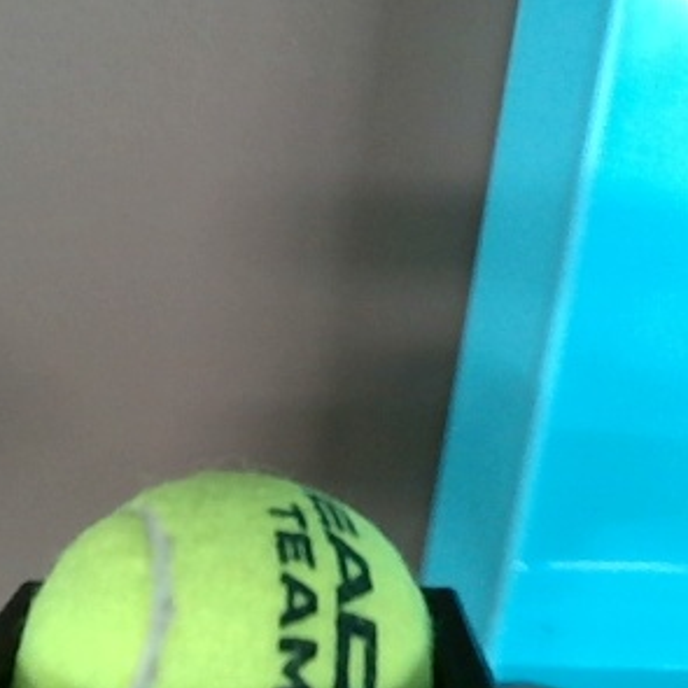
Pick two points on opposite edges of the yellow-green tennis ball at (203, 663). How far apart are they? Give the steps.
Actual span: about 5.8 cm
Opposite edges: (17, 663), (430, 663)
Span in the image = 430 - 17 = 413 px
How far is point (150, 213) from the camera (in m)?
0.317
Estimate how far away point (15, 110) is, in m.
0.302
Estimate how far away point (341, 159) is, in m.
0.320
